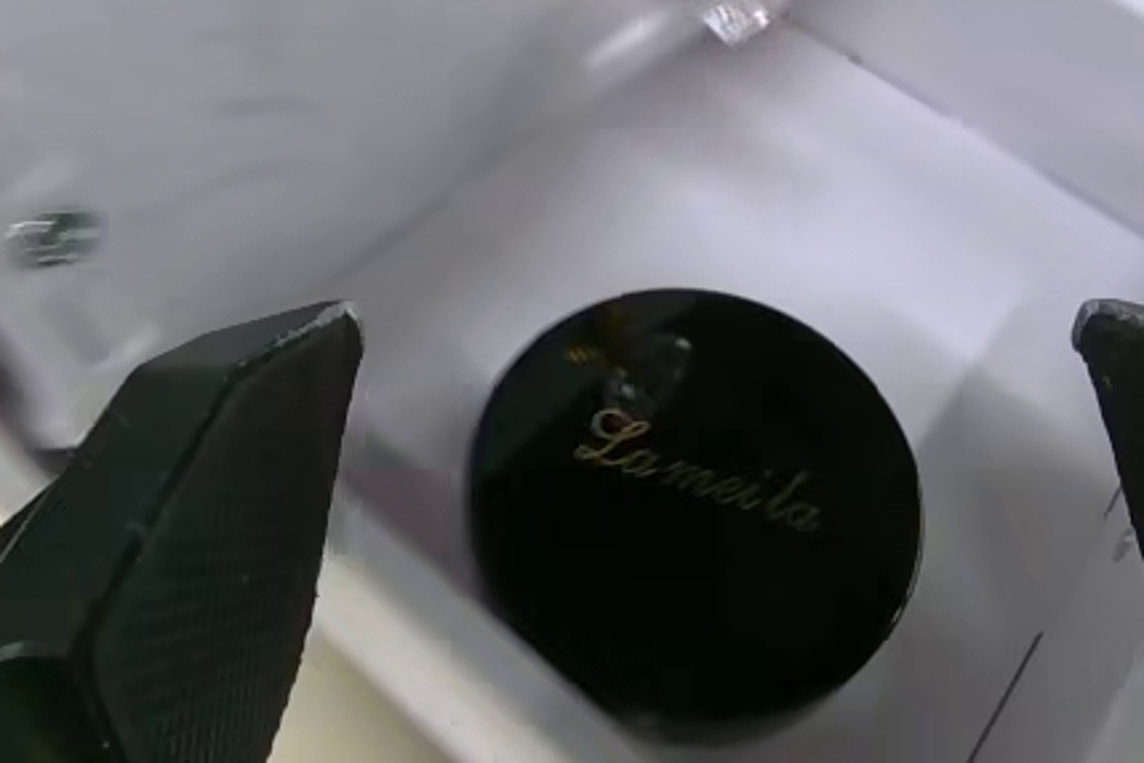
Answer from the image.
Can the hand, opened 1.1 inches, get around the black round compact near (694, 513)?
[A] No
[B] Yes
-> A
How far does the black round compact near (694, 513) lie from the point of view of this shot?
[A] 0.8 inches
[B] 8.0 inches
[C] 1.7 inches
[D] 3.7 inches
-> D
